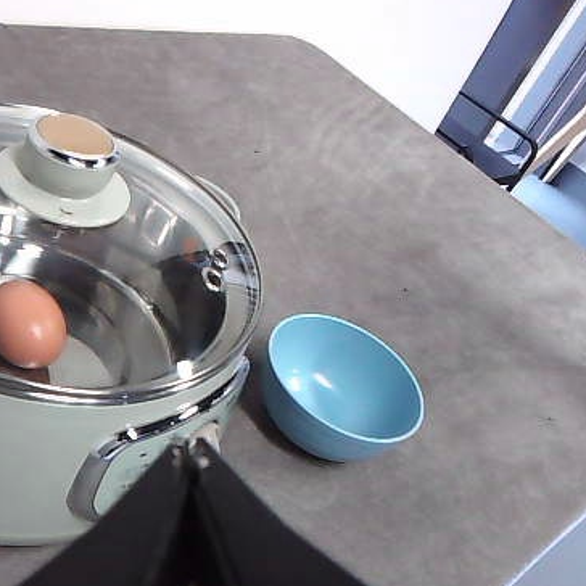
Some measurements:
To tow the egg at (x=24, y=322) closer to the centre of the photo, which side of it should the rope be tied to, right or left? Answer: right
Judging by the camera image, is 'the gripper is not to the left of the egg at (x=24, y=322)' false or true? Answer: true
